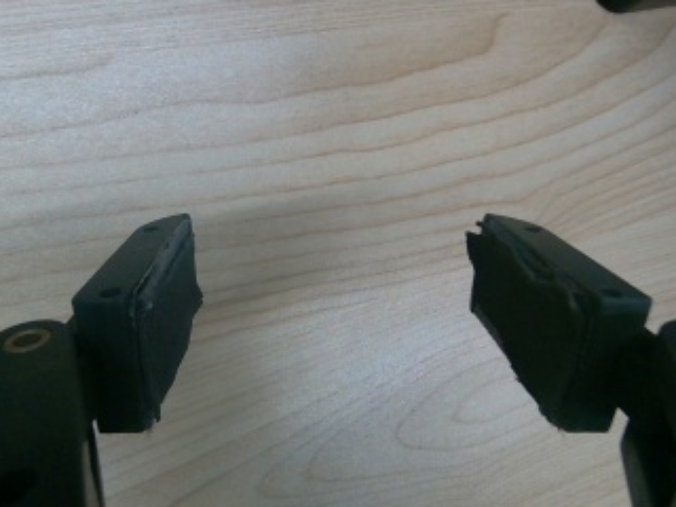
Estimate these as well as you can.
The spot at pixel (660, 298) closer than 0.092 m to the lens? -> No
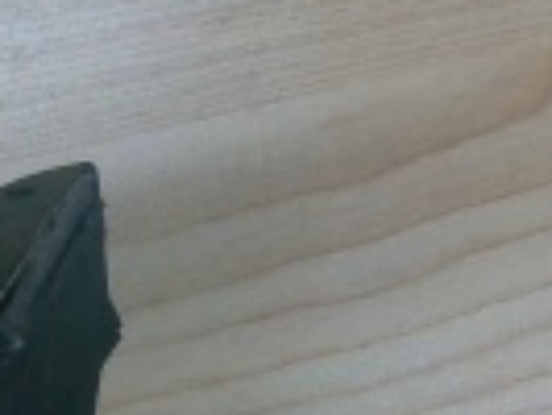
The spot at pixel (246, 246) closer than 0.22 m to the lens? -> Yes
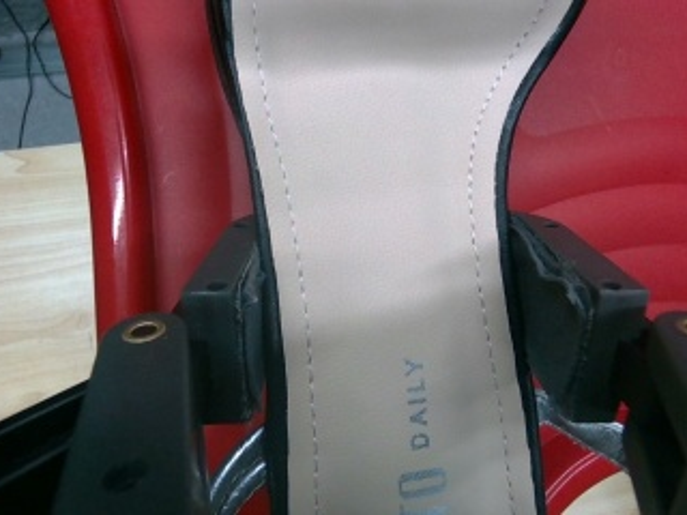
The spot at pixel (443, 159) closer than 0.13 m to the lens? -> Yes
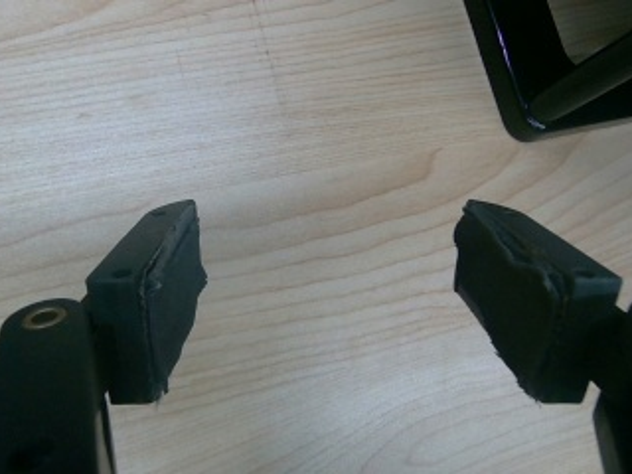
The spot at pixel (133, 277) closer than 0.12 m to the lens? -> Yes
